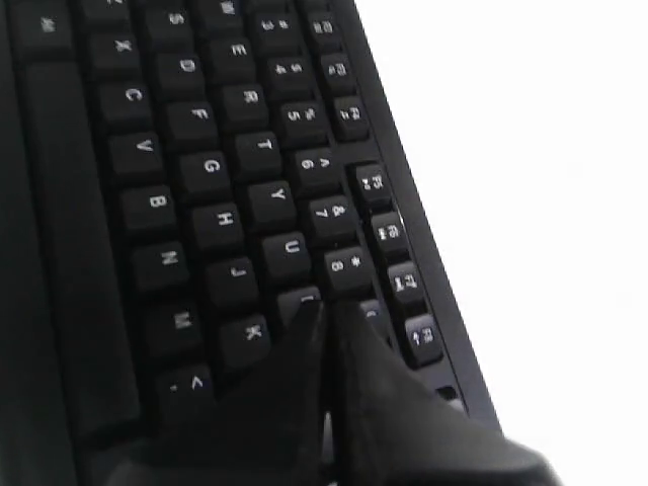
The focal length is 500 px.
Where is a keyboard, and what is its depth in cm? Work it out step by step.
Position in the image: (221, 182)
Edge pixels: (39, 244), (414, 187)
Apparent size = √((414 - 39)² + (244 - 187)²) = 379 px
True size ≈ 12.5 cm
Distance from the camera = focal length · true size / apparent size = 500 · 12.5 / 379 = 16.5 cm
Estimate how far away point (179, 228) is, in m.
0.157
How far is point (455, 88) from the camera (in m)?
0.237
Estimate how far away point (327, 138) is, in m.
0.183
